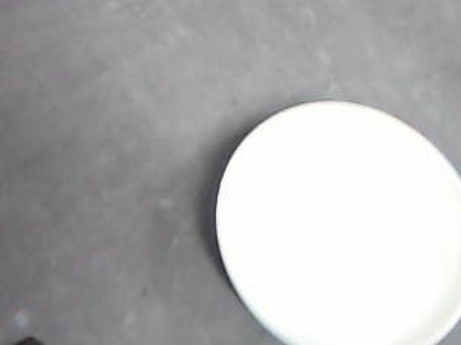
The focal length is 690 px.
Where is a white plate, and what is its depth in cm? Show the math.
Location: (350, 243)
Edge pixels: (248, 136), (446, 333)
Size in pixels = √((446 − 248)² + (333 − 136)²) = 279 px
True size ≈ 20.3 cm
Distance from the camera = focal length × true size ÷ size in pixels = 690 × 20.3 ÷ 279 = 50.2 cm
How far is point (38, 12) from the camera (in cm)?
54.4
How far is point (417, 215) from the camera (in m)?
0.54
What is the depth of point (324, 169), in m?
0.54
